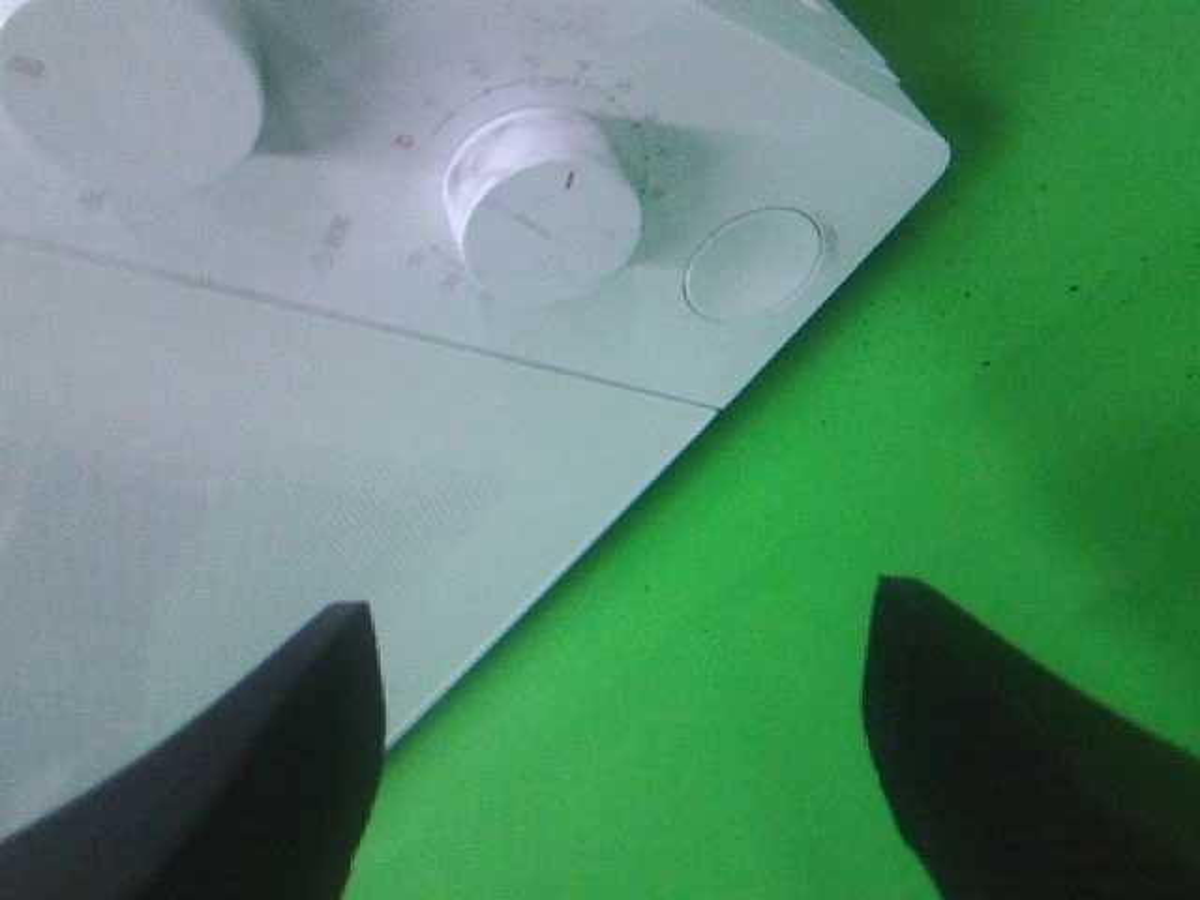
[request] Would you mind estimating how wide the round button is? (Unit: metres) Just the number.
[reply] 0.035
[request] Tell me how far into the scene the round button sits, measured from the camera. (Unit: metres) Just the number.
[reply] 0.224
